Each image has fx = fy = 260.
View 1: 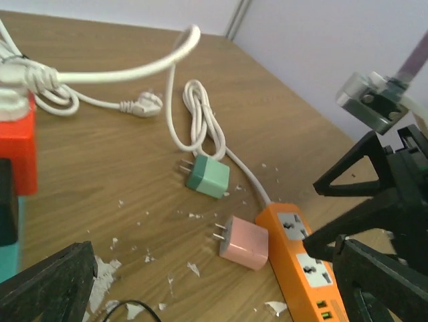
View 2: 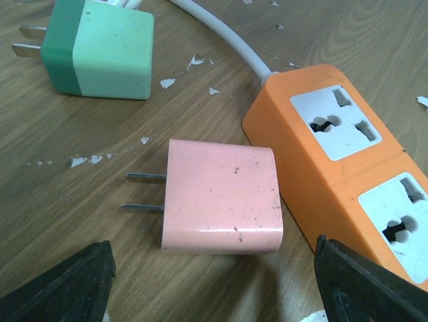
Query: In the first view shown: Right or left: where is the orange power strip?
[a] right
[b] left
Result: a
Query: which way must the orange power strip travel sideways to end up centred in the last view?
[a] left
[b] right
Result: a
